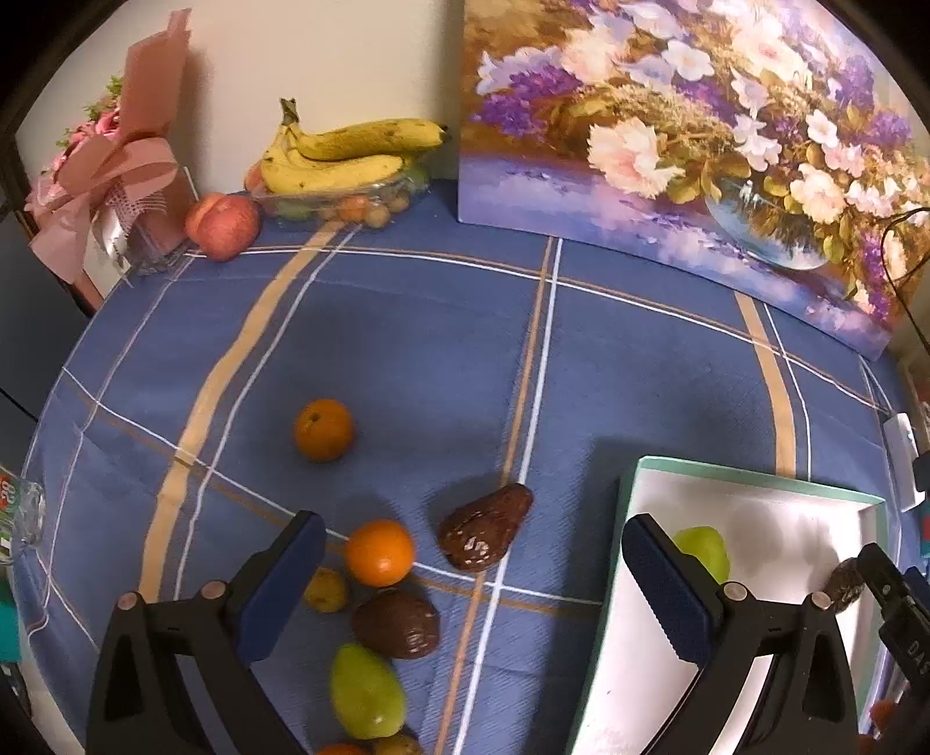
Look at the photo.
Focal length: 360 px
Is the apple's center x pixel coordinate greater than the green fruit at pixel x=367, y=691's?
No.
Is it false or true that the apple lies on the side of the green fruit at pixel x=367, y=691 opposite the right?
True.
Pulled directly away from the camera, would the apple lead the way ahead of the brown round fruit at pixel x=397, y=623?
Yes.
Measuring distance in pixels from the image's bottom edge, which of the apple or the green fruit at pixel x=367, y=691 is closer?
The green fruit.
